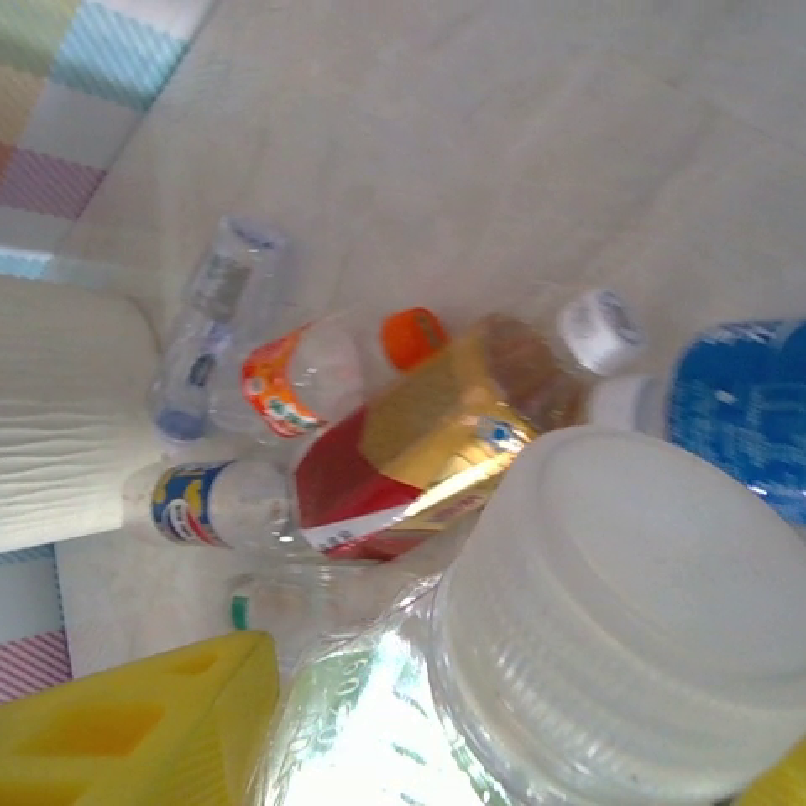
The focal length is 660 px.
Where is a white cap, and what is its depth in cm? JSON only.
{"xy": [642, 638], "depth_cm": 5.8}
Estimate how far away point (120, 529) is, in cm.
62.5
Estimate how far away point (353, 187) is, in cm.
39.4
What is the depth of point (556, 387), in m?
0.257
